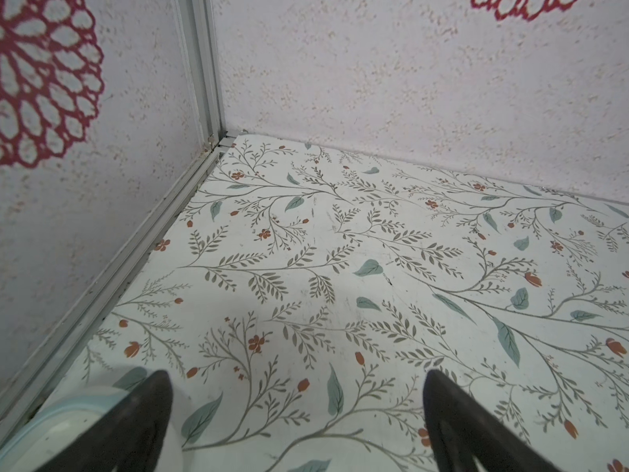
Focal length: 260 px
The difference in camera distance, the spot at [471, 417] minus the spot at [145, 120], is -9.4 inches.
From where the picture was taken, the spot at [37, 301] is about 8.8 inches away.
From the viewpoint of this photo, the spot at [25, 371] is 8.2 inches away.
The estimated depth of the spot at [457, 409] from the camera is 3.1 inches.
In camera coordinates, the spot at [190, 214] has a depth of 11.6 inches.
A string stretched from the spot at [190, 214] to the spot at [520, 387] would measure 13.4 inches.
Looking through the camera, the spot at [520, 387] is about 8.4 inches away.
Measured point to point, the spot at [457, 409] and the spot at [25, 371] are 12.5 inches apart.
